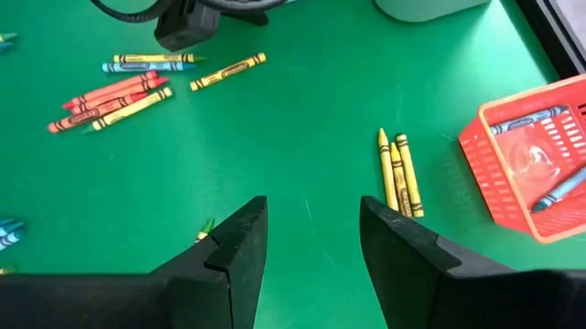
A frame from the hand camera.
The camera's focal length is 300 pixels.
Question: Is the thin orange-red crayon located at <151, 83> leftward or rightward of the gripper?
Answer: The answer is left.

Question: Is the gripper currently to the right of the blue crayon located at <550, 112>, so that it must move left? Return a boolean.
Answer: False

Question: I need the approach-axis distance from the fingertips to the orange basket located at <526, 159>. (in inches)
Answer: Approximately 6.7in.

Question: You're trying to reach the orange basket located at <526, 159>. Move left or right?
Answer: From what I can see, right.

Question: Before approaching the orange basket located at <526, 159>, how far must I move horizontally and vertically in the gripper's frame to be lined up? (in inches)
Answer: It's 8.5in right and 1.6in down in the gripper's frame.

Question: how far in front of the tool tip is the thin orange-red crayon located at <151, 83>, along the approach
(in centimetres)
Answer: 19.7cm from the fingertips.

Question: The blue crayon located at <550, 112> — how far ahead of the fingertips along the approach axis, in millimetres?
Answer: 191mm more.

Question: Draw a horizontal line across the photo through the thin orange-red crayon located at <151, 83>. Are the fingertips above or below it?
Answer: The fingertips appear below the thin orange-red crayon located at <151, 83> in the photo.

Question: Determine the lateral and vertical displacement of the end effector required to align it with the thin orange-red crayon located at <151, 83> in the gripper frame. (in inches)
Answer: Go 5.7in left and 1.0in up.

